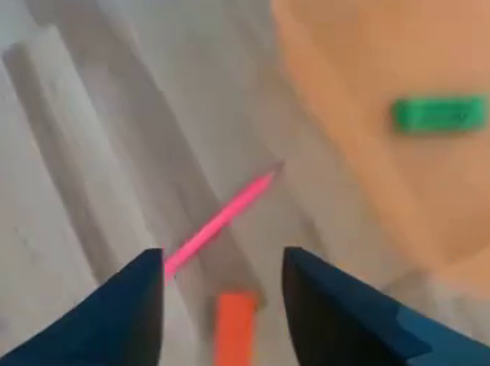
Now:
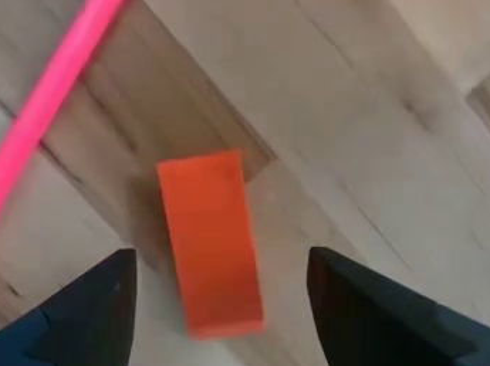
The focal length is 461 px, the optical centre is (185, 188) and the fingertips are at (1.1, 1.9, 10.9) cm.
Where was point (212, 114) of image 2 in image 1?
[246, 276]
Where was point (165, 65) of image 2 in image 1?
[232, 253]
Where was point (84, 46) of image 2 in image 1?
[203, 238]
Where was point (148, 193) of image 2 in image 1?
[212, 307]
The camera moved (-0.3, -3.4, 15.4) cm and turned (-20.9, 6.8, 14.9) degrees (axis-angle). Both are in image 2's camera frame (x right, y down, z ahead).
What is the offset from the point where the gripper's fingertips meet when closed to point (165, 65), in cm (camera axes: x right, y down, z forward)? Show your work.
Same point in image 1: (232, 253)
Lens distortion: small, but there's too little parallax to triangulate reliably
Estimated depth ~ 11.3 cm
Right of the camera = (x - centre x) * depth / focal length = (165 - 185) * 11.3 / 461 = -0.5 cm
Down from the camera = (y - centre y) * depth / focal length = (65 - 188) * 11.3 / 461 = -3.0 cm
Offset = (right, down, depth) - fingertips = (-0.5, -3.0, 11.3) - (1.1, 1.9, 10.9) = (-1.6, -4.9, 0.4) cm
If I closed now, would that point be between the fingertips? no
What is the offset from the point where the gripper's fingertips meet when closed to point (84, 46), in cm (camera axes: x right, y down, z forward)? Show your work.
Same point in image 1: (203, 238)
Lens distortion: small
Corrected for the turn = (203, 238) rotated by (20.9, -6.8, -14.9) degrees = (138, 69)
Disparity in x = 138 - 84 = 54 px
Pixels from centre = 138 - 185 = -47 px
Depth = (focal length * move right - pixels from centre * move ahead) / disparity = (461 * (-0.3) - (-47) * 15.4) / 54 = (-138.3 - (-723.8)) / 54 = 585.5 / 54 = 10.8 cm
Right of the camera = (x - centre x) * depth / focal length = (84 - 185) * 10.8 / 461 = -2.4 cm
Down from the camera = (y - centre y) * depth / focal length = (46 - 188) * 10.8 / 461 = -3.3 cm
Offset = (right, down, depth) - fingertips = (-2.4, -3.3, 10.8) - (1.1, 1.9, 10.9) = (-3.5, -5.2, -0.1) cm
If I closed now, would that point be between the fingertips? no
